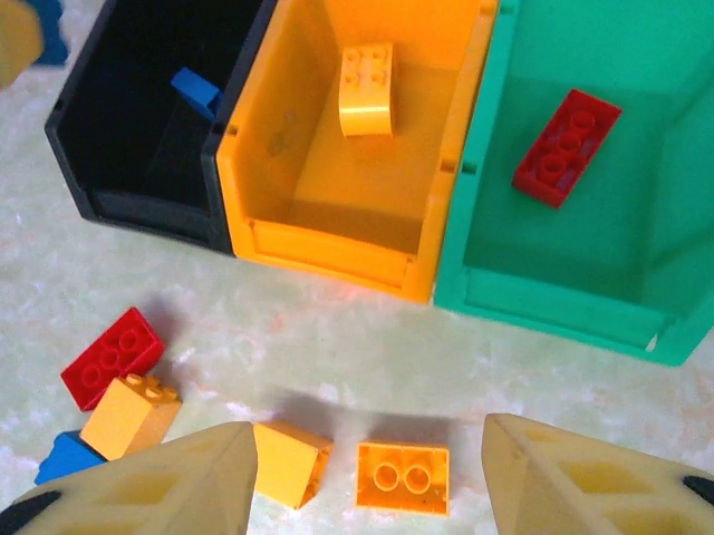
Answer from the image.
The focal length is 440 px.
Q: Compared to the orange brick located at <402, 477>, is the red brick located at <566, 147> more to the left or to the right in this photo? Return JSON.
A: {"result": "right"}
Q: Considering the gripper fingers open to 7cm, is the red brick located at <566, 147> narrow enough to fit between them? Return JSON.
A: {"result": true}
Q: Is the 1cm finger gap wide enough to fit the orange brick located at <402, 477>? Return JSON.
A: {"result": false}
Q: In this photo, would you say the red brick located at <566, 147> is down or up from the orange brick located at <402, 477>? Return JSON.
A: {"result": "up"}
